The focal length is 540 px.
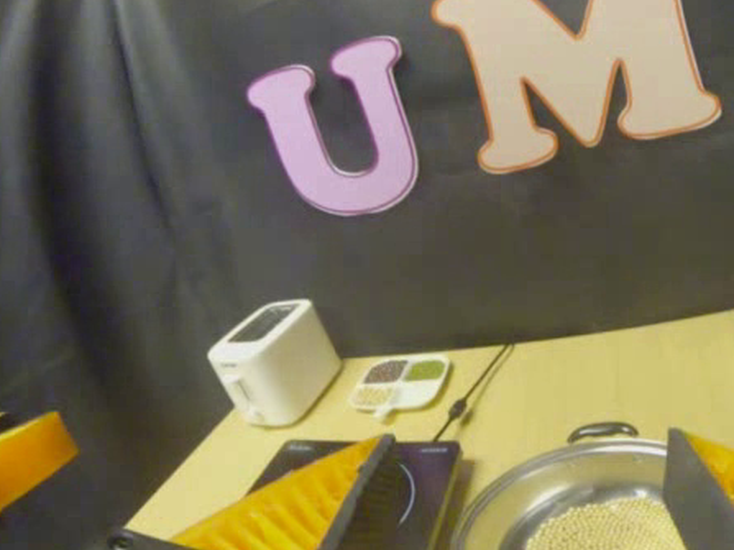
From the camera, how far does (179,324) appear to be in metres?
0.984

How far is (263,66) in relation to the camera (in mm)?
815

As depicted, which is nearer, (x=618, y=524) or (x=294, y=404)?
(x=618, y=524)

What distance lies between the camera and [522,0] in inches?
24.08

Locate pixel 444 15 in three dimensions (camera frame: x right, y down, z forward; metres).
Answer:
(0.089, -0.418, 0.666)

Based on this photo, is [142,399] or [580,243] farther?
[142,399]

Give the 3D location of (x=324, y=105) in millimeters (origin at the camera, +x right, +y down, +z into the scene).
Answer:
(-80, -299, 805)

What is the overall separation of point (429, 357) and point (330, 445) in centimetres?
30.2

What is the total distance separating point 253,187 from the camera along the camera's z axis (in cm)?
91.6

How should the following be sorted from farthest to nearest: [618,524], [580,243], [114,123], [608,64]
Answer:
[114,123] → [580,243] → [608,64] → [618,524]

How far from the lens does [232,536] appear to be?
0.348 ft

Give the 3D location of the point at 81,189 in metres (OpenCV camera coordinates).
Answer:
(-0.591, -0.167, 0.935)

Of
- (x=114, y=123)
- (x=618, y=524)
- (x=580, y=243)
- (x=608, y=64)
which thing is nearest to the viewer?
(x=618, y=524)

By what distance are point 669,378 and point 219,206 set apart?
822mm

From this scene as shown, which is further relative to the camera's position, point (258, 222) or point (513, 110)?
point (258, 222)

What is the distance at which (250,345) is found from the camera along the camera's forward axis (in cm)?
79.8

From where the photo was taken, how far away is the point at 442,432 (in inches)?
26.73

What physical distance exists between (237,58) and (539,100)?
523 millimetres

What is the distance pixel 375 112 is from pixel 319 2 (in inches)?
8.97

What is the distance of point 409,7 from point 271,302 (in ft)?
2.076

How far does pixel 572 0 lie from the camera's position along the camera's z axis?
1.921 ft

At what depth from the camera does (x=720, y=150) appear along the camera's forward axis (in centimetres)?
59.1

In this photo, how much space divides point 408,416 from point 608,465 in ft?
1.135
